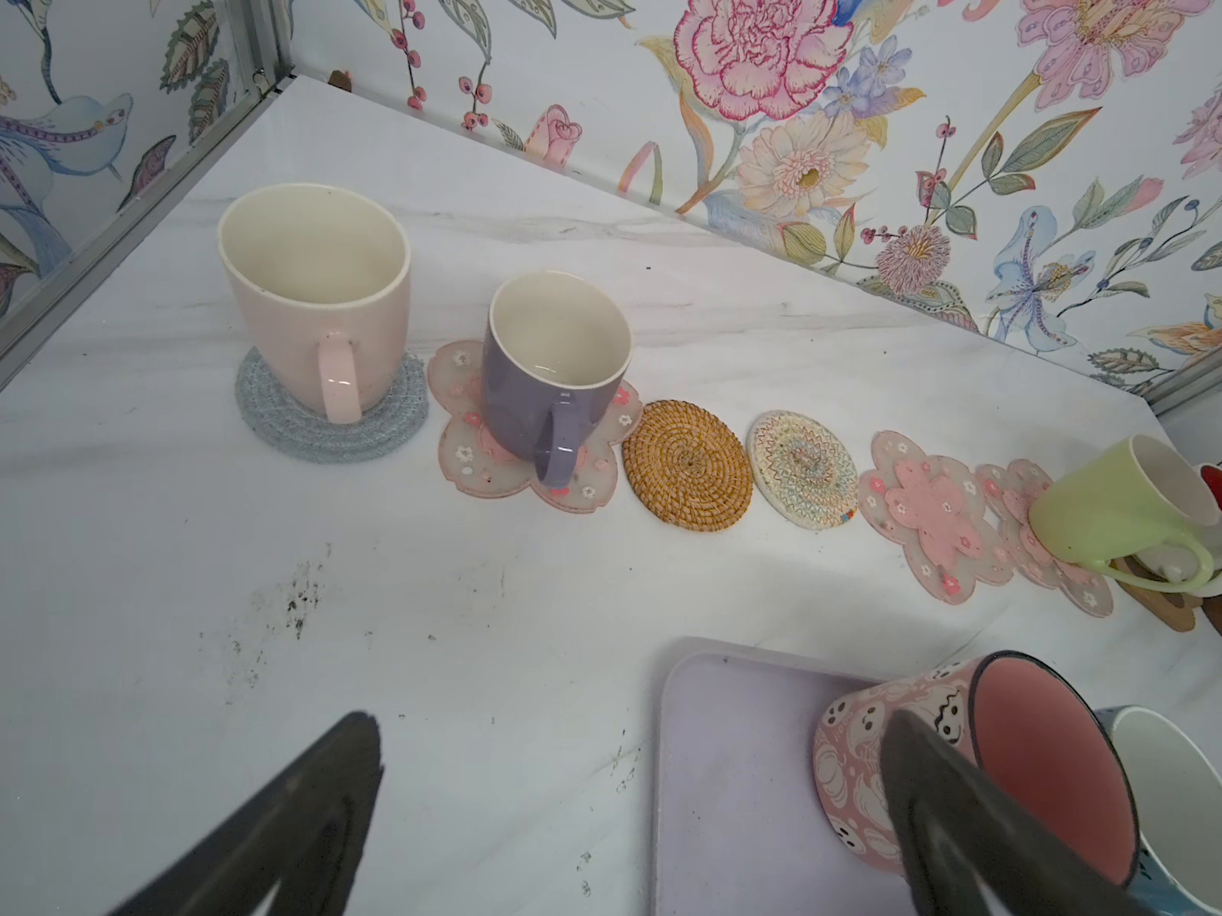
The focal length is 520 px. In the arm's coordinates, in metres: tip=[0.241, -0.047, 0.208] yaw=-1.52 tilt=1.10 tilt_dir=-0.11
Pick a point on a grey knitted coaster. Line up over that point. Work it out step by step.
Grey knitted coaster: pixel (281, 421)
Where the gripper would land: (496, 805)
Gap right in the picture ~ -0.150 m
Gap up in the picture ~ 0.177 m
Picture right, in the arm's axes = (cos(yaw), sin(yaw)) = (cos(-1.52), sin(-1.52)) = (0.051, -0.999)
Picture up, in the arm's axes = (-sin(yaw), cos(yaw)) = (0.999, 0.051)
Move = gap right * picture right + gap up * picture up = -0.150 * (0.051, -0.999) + 0.177 * (0.999, 0.051) = (0.169, 0.159) m
New position = tip + move = (0.241, -0.047) + (0.169, 0.159) = (0.410, 0.112) m
Distance to move = sqrt(0.169**2 + 0.159**2) = 0.232 m
Lined up before the move (within 0.02 m)? 0.232 >= 0.02, so no
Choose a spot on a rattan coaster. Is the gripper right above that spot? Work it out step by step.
Rattan coaster: pixel (687, 466)
Where the gripper would land: (496, 805)
Gap right in the picture ~ 0.111 m
Gap up in the picture ~ 0.203 m
Picture right, in the arm's axes = (cos(yaw), sin(yaw)) = (cos(-1.52), sin(-1.52)) = (0.051, -0.999)
Picture up, in the arm's axes = (-sin(yaw), cos(yaw)) = (0.999, 0.051)
Move = gap right * picture right + gap up * picture up = 0.111 * (0.051, -0.999) + 0.203 * (0.999, 0.051) = (0.208, -0.101) m
New position = tip + move = (0.241, -0.047) + (0.208, -0.101) = (0.449, -0.148) m
Distance to move = sqrt(0.208**2 + (-0.101)**2) = 0.231 m
Lined up (within 0.02 m)? 0.231 >= 0.02, so no
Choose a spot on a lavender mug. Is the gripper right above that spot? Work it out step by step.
Lavender mug: pixel (543, 324)
Where the gripper would land: (496, 805)
Gap right in the picture ~ -0.011 m (as if seen from straight overhead; perspective puts the point's pixel right of the landing spot)
Gap up in the picture ~ 0.250 m
Picture right, in the arm's axes = (cos(yaw), sin(yaw)) = (cos(-1.52), sin(-1.52)) = (0.051, -0.999)
Picture up, in the arm's axes = (-sin(yaw), cos(yaw)) = (0.999, 0.051)
Move = gap right * picture right + gap up * picture up = -0.011 * (0.051, -0.999) + 0.250 * (0.999, 0.051) = (0.249, 0.024) m
New position = tip + move = (0.241, -0.047) + (0.249, 0.024) = (0.490, -0.023) m
Distance to move = sqrt(0.249**2 + 0.024**2) = 0.250 m
Lined up (within 0.02 m)? 0.250 >= 0.02, so no
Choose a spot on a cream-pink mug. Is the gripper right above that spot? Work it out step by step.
Cream-pink mug: pixel (312, 248)
Where the gripper would land: (496, 805)
Gap right in the picture ~ -0.141 m
Gap up in the picture ~ 0.233 m
Picture right, in the arm's axes = (cos(yaw), sin(yaw)) = (cos(-1.52), sin(-1.52)) = (0.051, -0.999)
Picture up, in the arm's axes = (-sin(yaw), cos(yaw)) = (0.999, 0.051)
Move = gap right * picture right + gap up * picture up = -0.141 * (0.051, -0.999) + 0.233 * (0.999, 0.051) = (0.226, 0.153) m
New position = tip + move = (0.241, -0.047) + (0.226, 0.153) = (0.467, 0.106) m
Distance to move = sqrt(0.226**2 + 0.153**2) = 0.273 m
Lined up (within 0.02 m)? 0.273 >= 0.02, so no
